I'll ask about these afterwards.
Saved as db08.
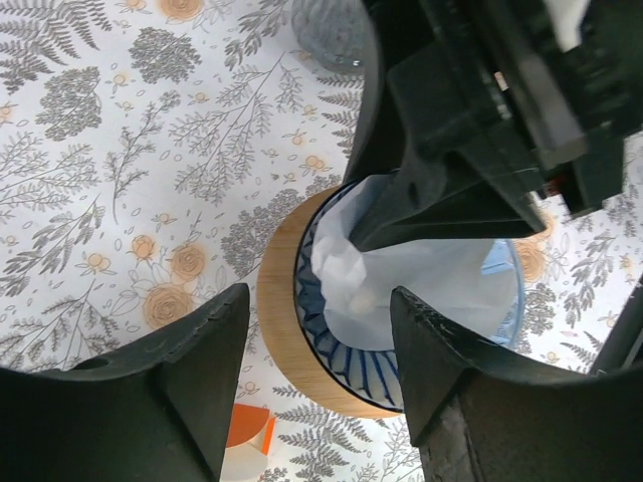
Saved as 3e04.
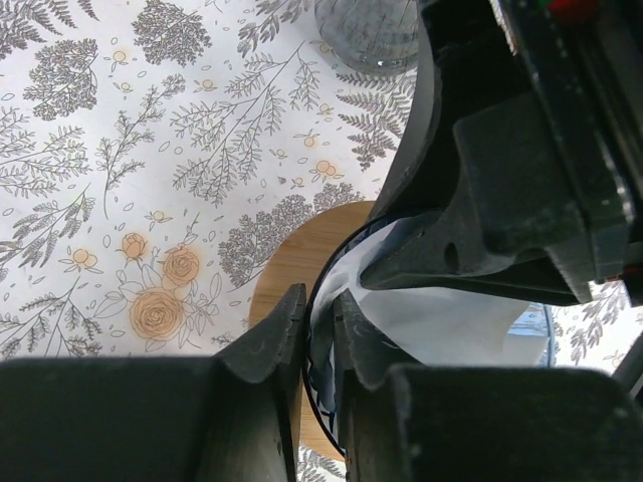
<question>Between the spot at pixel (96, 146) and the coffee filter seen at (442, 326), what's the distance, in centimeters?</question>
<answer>29.1 cm.</answer>
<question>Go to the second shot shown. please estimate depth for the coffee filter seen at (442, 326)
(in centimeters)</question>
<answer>16.5 cm.</answer>
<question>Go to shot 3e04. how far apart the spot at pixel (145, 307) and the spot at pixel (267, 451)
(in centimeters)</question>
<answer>27.0 cm.</answer>
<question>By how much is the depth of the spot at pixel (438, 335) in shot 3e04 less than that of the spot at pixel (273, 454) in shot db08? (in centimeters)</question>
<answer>14.9 cm.</answer>
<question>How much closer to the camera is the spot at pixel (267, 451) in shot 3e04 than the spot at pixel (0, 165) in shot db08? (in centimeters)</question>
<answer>26.1 cm.</answer>
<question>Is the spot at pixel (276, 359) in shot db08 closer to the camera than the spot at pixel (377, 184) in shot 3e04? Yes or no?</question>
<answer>Yes.</answer>
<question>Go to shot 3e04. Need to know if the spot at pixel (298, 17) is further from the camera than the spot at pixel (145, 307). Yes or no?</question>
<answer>Yes.</answer>
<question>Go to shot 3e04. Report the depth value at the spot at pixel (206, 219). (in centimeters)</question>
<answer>31.4 cm.</answer>
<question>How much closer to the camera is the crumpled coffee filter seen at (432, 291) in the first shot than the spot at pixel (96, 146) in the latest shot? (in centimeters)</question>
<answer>12.7 cm.</answer>
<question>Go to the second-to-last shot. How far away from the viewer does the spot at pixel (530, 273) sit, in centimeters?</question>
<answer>37.2 cm.</answer>
